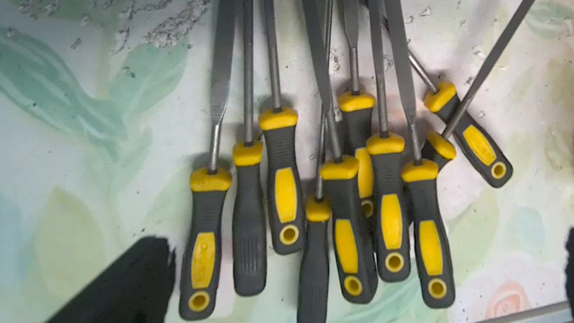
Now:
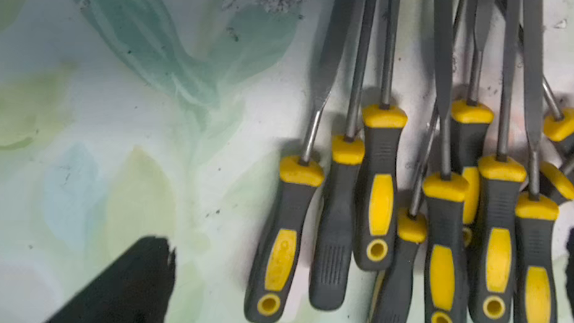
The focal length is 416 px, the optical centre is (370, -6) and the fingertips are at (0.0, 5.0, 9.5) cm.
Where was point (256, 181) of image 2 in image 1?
[175, 196]
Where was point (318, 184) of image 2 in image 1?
[227, 187]
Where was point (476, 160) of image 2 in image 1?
[365, 141]
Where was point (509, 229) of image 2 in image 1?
[397, 193]
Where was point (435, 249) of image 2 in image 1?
[338, 223]
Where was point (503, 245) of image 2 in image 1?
[393, 208]
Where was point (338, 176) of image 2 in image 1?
[241, 177]
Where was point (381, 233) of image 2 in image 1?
[291, 219]
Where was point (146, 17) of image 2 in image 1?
[45, 71]
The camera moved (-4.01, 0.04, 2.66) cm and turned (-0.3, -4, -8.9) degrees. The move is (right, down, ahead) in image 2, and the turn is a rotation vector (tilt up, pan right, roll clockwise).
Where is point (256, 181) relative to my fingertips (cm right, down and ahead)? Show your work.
Match in image 1: (175, 196)
Lens distortion: small
With the camera's turn undone = (175, 196) rotated by (0.3, 4, 8.9) degrees = (182, 158)
Disparity in x = 182 − 256 = -74 px
Pixels from centre = 182 − 370 = -188 px
Depth = (focal length × move right − pixels from centre × move ahead) ÷ disparity = (416 × (-4.01) − (-188) × 2.66) ÷ (-74) = (-1668.16 − (-500.08)) ÷ (-74) = -1168.08 ÷ (-74) = 15.8 cm
Right of the camera ≈ -4.3 cm
Down from the camera ≈ 6.6 cm
Offset = (right, down, depth) − fingertips = (-4.3, 6.6, 15.8) − (0.0, 5.0, 9.5) = (-4.3, 1.6, 6.3) cm
Between the fingers? no
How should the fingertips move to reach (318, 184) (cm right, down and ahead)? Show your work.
Match in image 1: (227, 187)
Lens distortion: small
With the camera's turn undone = (227, 187) rotated by (0.3, 4, 8.9) degrees = (232, 158)
Disparity in x = 232 − 318 = -86 px
Pixels from centre = 232 − 370 = -138 px
Depth = (focal length × move right − pixels from centre × move ahead) ÷ disparity = (416 × (-4.01) − (-138) × 2.66) ÷ (-86) = (-1668.16 − (-367.08)) ÷ (-86) = -1301.08 ÷ (-86) = 15.1 cm
Right of the camera ≈ -1.9 cm
Down from the camera ≈ 6.4 cm
Offset = (right, down, depth) − fingertips = (-1.9, 6.4, 15.1) − (0.0, 5.0, 9.5) = (-1.9, 1.4, 5.6) cm
Between the fingers? no
